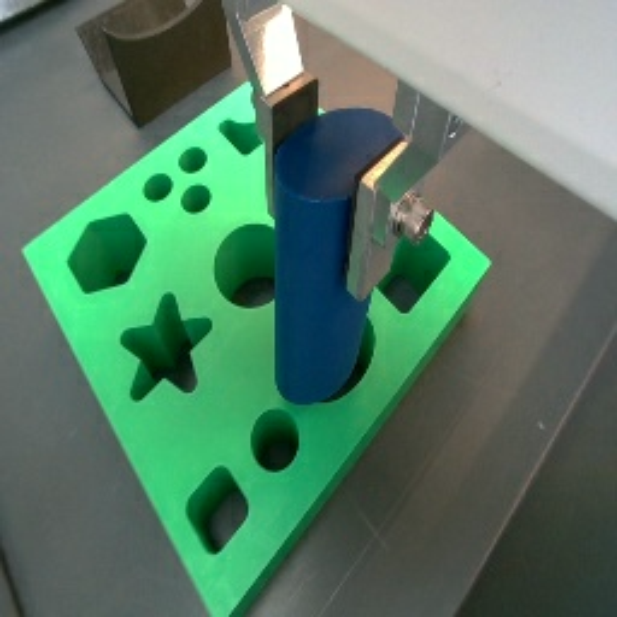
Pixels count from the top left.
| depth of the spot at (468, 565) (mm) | 227 |
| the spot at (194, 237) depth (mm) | 263 |
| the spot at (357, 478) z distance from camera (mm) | 248 |
